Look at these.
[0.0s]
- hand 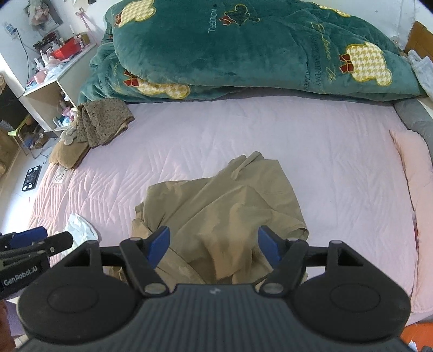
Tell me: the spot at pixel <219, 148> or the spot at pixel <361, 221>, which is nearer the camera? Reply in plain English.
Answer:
The spot at pixel <361, 221> is nearer the lens.
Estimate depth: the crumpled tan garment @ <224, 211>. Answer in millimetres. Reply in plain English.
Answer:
The camera is 510 mm from the crumpled tan garment @ <224, 211>.
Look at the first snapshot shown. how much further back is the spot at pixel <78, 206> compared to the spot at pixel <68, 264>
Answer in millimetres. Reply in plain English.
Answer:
Estimated 516 mm.
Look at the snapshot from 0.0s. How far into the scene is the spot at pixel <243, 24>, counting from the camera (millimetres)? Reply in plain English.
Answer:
Close to 517 mm.
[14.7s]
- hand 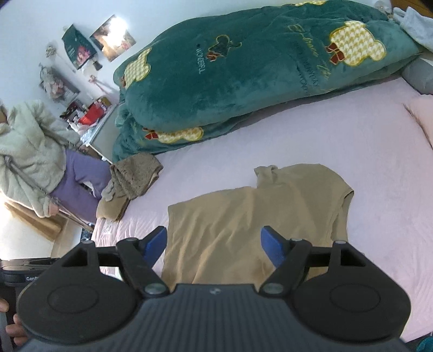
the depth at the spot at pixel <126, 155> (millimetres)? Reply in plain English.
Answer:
Close to 958 mm.
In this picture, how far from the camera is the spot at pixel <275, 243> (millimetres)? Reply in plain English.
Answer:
Maybe 111 mm.
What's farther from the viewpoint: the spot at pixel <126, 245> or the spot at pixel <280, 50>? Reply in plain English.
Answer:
The spot at pixel <280, 50>.
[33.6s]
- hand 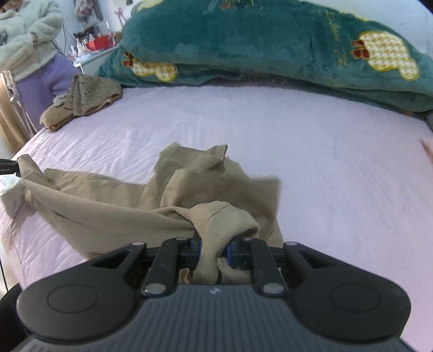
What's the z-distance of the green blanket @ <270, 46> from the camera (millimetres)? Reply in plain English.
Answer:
It's roughly 473 mm from the lens.
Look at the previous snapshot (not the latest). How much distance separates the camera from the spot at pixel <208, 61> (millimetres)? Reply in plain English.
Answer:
The spot at pixel <208, 61> sits about 639 mm away.
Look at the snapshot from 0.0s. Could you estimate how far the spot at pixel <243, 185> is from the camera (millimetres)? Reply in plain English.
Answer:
The spot at pixel <243, 185> sits about 519 mm away.
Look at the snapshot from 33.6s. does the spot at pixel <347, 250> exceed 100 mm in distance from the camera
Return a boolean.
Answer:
true
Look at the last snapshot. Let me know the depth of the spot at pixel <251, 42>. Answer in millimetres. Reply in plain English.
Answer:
Approximately 480 mm.
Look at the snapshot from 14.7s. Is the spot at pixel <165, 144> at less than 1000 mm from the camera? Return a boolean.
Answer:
true
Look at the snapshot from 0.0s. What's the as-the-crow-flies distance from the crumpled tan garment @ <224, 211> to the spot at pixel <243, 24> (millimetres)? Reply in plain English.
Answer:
About 612 mm.
